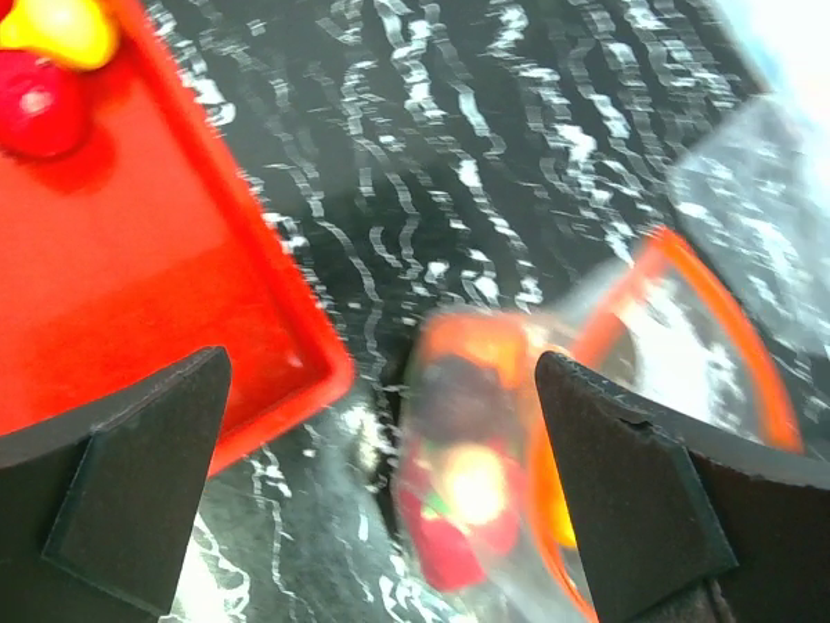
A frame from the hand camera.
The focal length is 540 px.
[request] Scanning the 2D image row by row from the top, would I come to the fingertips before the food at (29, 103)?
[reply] No.
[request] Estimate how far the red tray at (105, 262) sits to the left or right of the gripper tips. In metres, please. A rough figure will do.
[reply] 0.23 m left.
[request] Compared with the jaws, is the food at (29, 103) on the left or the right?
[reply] Left.
